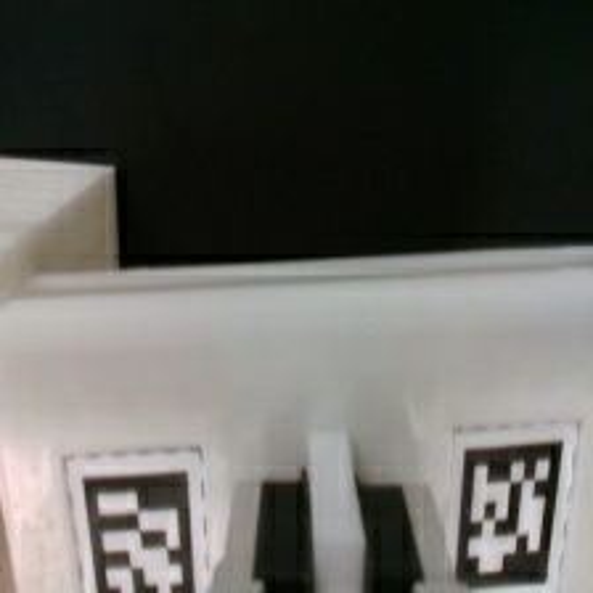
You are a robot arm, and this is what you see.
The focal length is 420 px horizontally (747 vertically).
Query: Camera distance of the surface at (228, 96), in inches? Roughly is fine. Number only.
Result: 5
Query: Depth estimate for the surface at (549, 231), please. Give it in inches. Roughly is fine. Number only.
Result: 5
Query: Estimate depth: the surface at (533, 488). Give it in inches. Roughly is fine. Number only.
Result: 5
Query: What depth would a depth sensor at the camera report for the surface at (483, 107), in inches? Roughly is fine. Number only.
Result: 5
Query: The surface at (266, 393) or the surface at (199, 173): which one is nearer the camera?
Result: surface at (266, 393)
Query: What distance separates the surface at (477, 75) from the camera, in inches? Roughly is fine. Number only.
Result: 5
